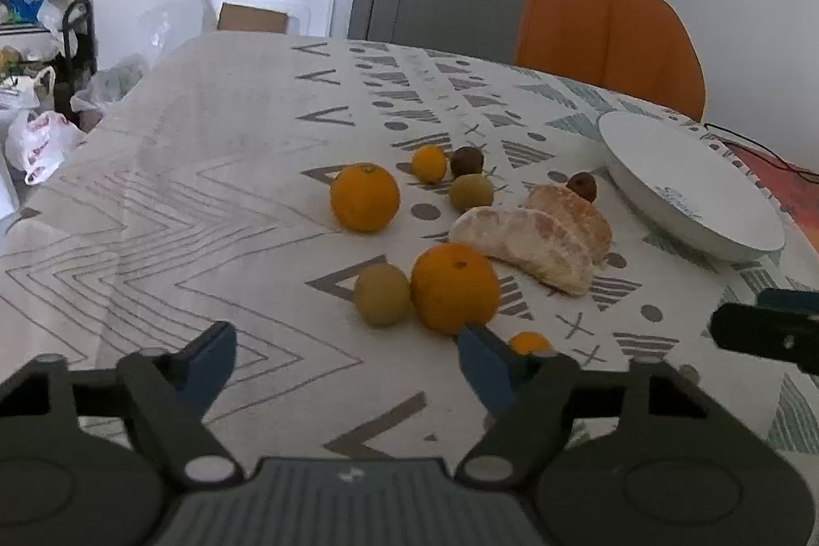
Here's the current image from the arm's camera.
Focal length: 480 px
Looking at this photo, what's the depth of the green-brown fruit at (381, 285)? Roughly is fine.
The green-brown fruit at (381, 285) lies at roughly 208mm from the camera.
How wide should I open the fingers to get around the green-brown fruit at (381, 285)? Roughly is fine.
The span of the green-brown fruit at (381, 285) from edge to edge is 25mm.
